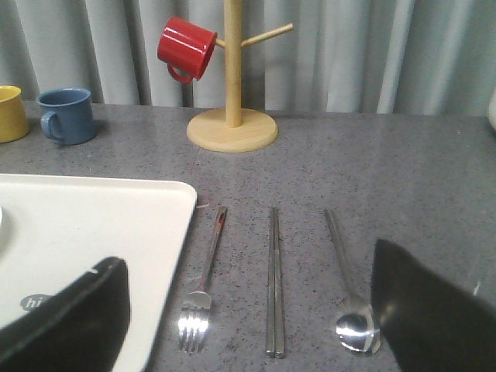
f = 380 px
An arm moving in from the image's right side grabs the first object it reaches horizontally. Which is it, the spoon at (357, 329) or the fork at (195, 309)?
The spoon
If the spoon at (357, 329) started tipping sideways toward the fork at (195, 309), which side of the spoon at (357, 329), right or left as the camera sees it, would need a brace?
Left
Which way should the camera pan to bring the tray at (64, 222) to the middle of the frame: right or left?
Left
